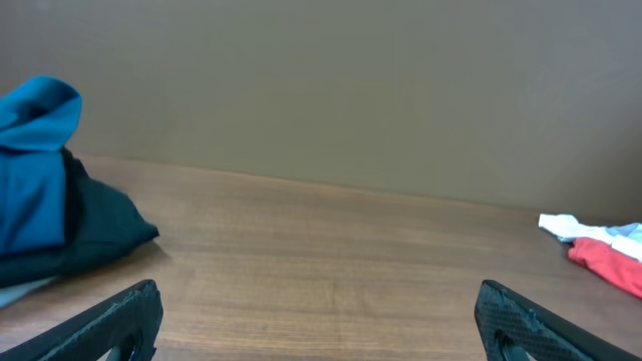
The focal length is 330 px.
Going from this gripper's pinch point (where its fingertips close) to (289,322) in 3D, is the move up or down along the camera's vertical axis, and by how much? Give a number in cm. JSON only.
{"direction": "down", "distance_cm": 10.9}

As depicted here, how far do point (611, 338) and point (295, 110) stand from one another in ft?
1.788

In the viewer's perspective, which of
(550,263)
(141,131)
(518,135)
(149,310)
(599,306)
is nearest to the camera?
(149,310)

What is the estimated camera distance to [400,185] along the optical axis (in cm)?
66.5

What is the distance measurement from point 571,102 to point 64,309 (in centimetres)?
82.5

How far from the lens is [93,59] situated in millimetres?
523

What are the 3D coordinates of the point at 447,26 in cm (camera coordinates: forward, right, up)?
(53.8, 21.0, 25.9)

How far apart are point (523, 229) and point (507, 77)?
0.286 m

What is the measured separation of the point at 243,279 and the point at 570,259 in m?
0.544

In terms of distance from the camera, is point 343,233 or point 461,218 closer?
point 343,233

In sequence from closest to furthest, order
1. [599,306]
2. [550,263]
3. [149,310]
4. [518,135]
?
[149,310] < [599,306] < [550,263] < [518,135]

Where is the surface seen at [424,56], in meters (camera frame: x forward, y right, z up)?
(0.557, 0.177, 0.215)

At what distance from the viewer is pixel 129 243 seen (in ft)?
1.138

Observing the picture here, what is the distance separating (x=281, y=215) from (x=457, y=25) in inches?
16.84

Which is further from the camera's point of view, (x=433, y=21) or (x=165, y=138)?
(x=165, y=138)

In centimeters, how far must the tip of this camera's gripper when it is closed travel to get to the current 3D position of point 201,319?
26.7

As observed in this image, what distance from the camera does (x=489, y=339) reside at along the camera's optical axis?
88mm

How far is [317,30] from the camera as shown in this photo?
20.74 inches

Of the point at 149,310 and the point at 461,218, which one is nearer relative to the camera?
the point at 149,310

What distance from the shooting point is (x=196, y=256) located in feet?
1.289

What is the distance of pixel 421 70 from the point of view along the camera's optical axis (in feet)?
1.858

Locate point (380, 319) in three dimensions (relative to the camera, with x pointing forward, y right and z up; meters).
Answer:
(0.356, 0.064, -0.151)

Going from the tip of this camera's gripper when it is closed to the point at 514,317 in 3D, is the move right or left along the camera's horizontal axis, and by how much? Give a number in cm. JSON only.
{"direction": "right", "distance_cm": 4.7}

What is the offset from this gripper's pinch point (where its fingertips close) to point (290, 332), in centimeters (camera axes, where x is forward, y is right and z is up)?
(22.3, -3.0, -11.4)

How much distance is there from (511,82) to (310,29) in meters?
0.374

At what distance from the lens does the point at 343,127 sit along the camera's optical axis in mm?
603

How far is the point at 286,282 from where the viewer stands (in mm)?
381
